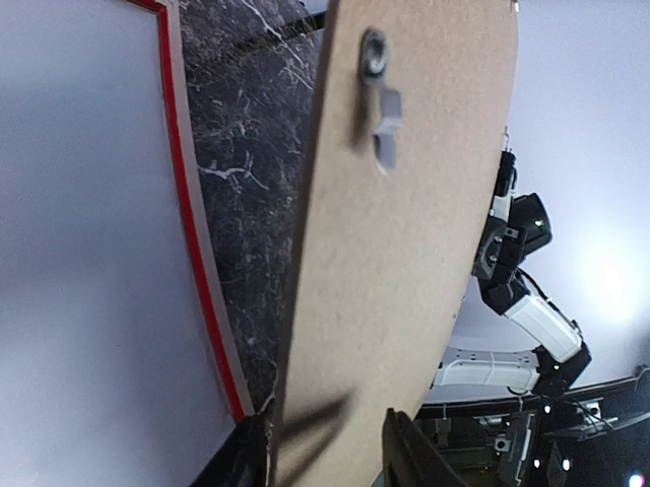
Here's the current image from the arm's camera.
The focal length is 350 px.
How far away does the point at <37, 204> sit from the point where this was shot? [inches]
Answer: 5.5 inches
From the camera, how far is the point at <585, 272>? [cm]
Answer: 64.0 centimeters
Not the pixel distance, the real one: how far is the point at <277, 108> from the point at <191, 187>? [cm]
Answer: 24.7 centimeters
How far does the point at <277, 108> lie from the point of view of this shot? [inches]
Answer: 17.3 inches
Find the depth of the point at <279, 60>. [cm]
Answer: 46.0 centimeters
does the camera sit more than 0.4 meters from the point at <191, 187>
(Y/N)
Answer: N
